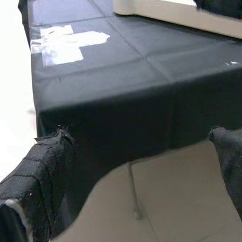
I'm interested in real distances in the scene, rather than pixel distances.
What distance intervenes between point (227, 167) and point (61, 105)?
16.8 centimetres

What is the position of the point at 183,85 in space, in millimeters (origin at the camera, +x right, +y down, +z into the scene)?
(71, -41, 245)

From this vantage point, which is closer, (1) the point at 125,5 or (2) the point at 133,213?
(1) the point at 125,5

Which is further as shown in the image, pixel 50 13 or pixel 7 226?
pixel 50 13

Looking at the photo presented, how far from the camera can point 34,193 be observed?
6.5 cm

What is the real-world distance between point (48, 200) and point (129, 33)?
0.32 metres

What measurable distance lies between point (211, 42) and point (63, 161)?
0.31 metres

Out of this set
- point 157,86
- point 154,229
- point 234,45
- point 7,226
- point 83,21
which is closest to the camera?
point 7,226

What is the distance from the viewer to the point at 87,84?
24.4 centimetres

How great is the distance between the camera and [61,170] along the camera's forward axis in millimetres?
85

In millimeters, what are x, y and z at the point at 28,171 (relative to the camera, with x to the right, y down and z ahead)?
(-29, 16, 68)

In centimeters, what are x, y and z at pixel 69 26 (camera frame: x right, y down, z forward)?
(-8.9, -16.4, 37.6)

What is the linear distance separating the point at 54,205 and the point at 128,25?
35.4 cm

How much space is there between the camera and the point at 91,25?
37.7cm

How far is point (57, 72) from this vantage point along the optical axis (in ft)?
0.87

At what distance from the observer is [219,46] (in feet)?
1.01

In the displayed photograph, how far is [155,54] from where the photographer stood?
0.30 meters

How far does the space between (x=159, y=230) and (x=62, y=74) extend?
0.73m

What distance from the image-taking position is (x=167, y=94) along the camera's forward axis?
24.2 centimetres

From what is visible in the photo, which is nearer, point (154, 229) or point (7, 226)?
point (7, 226)

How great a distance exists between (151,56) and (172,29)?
0.10 metres

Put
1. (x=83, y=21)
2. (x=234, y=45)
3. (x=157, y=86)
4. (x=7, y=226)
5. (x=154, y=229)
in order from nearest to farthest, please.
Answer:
(x=7, y=226), (x=157, y=86), (x=234, y=45), (x=83, y=21), (x=154, y=229)

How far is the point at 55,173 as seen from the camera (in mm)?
79
